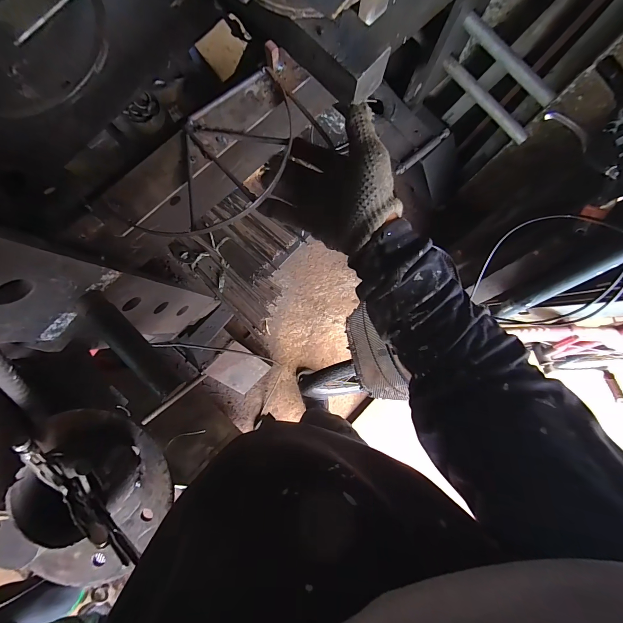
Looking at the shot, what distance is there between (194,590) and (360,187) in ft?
1.16

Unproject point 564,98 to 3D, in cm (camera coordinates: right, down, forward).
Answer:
(59.6, -50.3, 72.3)

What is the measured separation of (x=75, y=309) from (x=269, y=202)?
0.887 feet

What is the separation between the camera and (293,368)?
50.88 inches

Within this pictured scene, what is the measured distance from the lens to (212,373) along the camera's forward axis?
1.06 meters

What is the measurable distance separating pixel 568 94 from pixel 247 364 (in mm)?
1171

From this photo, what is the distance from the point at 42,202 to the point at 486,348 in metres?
0.73

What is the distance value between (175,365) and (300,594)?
1246 mm

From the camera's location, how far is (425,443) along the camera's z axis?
1.108ft

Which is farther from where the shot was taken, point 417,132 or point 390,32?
point 417,132

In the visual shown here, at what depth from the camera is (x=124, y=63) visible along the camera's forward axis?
47.1 centimetres

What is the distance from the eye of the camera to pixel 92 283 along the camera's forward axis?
36.1 cm

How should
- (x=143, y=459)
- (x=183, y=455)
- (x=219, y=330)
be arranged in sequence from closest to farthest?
(x=143, y=459) → (x=183, y=455) → (x=219, y=330)

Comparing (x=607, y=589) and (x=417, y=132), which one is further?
(x=417, y=132)

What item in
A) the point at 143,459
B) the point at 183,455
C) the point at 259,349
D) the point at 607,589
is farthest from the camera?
the point at 259,349

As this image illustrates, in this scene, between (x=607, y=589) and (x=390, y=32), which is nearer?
(x=607, y=589)

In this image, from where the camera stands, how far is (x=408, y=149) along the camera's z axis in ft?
2.97

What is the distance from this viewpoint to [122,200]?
0.34 m

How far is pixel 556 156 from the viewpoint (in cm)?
78.6

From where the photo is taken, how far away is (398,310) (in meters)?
0.31

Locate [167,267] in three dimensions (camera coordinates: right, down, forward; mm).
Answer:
(-386, -119, 822)

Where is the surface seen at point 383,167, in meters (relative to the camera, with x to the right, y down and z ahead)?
(0.068, -0.136, 0.290)

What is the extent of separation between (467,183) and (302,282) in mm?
737
